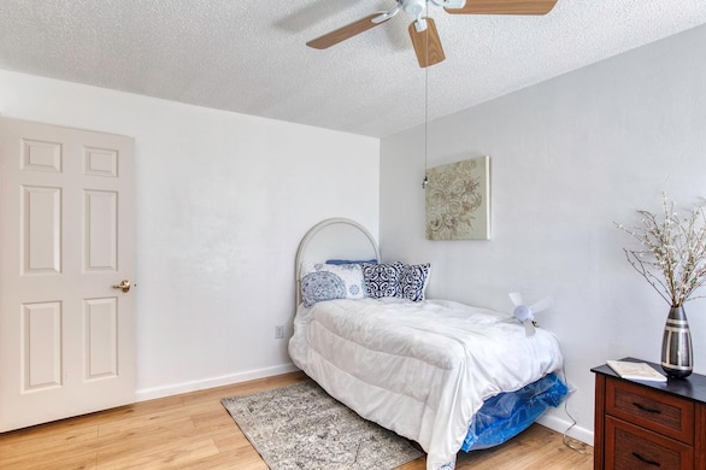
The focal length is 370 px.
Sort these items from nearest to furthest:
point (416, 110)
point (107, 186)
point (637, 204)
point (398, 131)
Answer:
1. point (637, 204)
2. point (107, 186)
3. point (416, 110)
4. point (398, 131)

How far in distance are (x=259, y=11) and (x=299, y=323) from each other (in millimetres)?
2365

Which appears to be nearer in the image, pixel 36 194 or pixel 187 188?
pixel 36 194

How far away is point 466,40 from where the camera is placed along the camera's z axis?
6.89 feet

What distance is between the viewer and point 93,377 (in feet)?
8.36

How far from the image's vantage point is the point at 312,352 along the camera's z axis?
3079mm

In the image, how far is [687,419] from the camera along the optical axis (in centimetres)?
163

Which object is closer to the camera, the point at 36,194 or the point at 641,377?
the point at 641,377

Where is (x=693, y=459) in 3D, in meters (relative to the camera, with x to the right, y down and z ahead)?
(1.44, 0.95, 1.61)

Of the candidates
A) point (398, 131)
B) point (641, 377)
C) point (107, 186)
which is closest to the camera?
point (641, 377)

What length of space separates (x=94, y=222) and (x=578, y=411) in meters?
3.46

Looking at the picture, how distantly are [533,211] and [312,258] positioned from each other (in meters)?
1.96

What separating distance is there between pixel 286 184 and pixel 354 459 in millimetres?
2325

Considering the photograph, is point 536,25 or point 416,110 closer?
point 536,25

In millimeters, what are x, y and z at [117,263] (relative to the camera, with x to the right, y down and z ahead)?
(-1697, 204, 2654)

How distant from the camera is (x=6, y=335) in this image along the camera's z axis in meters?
2.29

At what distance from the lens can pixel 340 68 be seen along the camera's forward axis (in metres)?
2.43

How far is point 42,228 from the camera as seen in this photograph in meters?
2.42

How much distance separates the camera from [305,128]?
363 centimetres

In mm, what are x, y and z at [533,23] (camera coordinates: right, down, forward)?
(915, -1075, 1932)

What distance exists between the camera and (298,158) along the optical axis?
11.8ft

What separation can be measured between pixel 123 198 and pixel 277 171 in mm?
1285

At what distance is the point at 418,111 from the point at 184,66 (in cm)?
187
